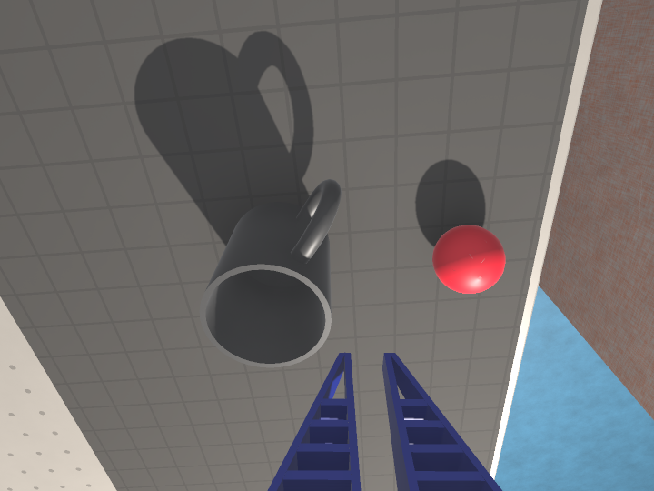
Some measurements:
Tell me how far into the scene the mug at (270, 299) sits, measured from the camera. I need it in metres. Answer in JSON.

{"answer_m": 0.257}

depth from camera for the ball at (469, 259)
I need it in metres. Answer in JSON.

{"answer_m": 0.220}

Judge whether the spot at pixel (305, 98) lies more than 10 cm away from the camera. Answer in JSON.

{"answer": true}

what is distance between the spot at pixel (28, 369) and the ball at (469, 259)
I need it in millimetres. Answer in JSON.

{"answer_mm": 353}

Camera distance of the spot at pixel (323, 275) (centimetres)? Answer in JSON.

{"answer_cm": 20.1}

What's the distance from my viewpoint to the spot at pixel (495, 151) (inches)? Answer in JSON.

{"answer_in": 9.0}

